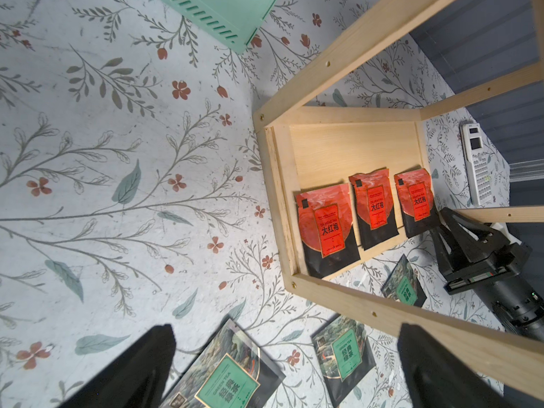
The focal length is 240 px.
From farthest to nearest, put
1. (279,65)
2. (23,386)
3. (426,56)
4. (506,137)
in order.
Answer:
(506,137), (426,56), (279,65), (23,386)

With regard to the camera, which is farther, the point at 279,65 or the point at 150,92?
the point at 279,65

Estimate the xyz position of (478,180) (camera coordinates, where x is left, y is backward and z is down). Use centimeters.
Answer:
(-45.5, -50.1, -4.9)

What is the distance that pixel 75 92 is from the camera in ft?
0.605

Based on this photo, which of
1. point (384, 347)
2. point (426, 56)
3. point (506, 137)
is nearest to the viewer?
point (384, 347)

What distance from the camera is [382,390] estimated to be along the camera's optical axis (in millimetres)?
328

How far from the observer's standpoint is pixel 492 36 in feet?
1.351

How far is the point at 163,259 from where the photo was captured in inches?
8.10

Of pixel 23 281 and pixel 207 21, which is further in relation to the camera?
pixel 207 21

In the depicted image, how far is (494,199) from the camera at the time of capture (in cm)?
57.6

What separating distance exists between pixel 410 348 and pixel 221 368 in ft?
0.612

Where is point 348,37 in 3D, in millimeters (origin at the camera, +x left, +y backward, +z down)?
(-46, -139, -93)

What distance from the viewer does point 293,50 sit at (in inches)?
11.36

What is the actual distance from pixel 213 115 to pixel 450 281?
0.379 m

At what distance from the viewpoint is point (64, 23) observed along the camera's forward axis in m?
0.184

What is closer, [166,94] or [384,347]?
[166,94]

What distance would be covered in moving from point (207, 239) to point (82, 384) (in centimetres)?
12.5

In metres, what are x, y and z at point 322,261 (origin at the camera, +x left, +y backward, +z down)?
(-0.055, -0.255, 0.058)

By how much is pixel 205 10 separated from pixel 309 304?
0.971 ft

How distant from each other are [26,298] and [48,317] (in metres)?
0.018

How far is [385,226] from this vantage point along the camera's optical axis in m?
0.314

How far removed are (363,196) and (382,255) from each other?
11.0cm

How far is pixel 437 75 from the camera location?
472 millimetres
